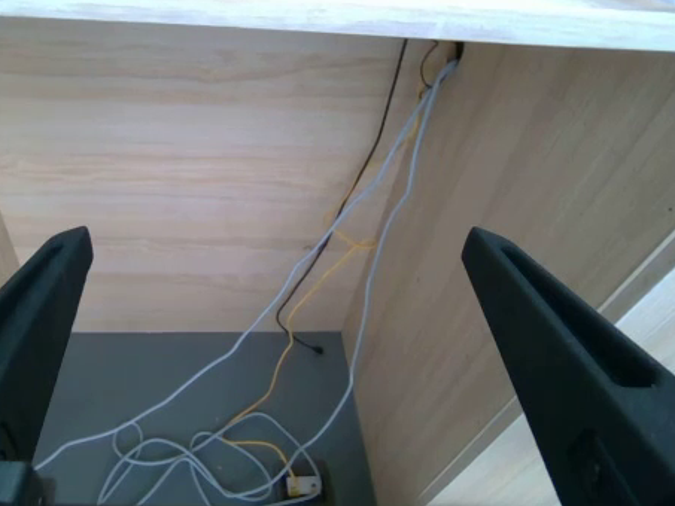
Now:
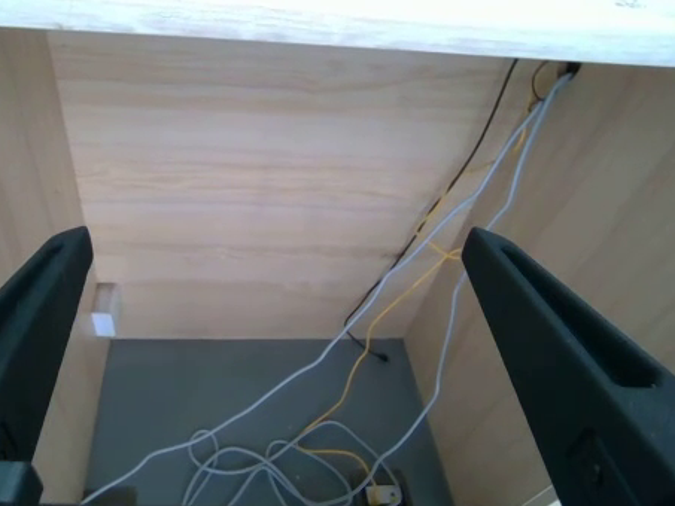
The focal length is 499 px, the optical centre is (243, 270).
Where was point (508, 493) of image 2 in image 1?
[413, 482]
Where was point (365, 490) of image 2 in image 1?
[285, 481]
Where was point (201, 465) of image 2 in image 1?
[123, 456]
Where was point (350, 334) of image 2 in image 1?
[282, 326]
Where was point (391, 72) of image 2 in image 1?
[280, 62]
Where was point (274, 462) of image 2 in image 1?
[196, 453]
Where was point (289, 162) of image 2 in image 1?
[194, 153]
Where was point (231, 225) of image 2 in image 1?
[147, 216]
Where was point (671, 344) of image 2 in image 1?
hidden
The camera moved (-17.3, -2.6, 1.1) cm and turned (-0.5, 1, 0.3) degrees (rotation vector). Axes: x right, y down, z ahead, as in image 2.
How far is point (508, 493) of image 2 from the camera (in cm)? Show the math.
In image 1: (413, 482)
Lens distortion: small
With the camera's turn undone = (413, 482) rotated by (0.5, -1, -0.3) degrees = (404, 475)
Shift in x = 404 − 508 = -104 px
Pixels from centre = 404 − 243 = 161 px
Depth = (focal length × move right − pixels from centre × move ahead) ÷ shift = (499 × (-17.3) − 161 × 1.1) ÷ (-104) = (-8632.7 − 177.1) ÷ (-104) = -8809.8 ÷ (-104) = 84.7 cm
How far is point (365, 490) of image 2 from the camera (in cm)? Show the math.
In image 1: (285, 481)
Lens distortion: small
With the camera's turn undone = (285, 481) rotated by (0.5, -1, -0.3) degrees = (277, 475)
Shift in x = 277 − 365 = -88 px
Pixels from centre = 277 − 243 = 34 px
Depth = (focal length × move right − pixels from centre × move ahead) ÷ shift = (499 × (-17.3) − 34 × 1.1) ÷ (-88) = (-8632.7 − 37.4) ÷ (-88) = -8670.1 ÷ (-88) = 98.5 cm
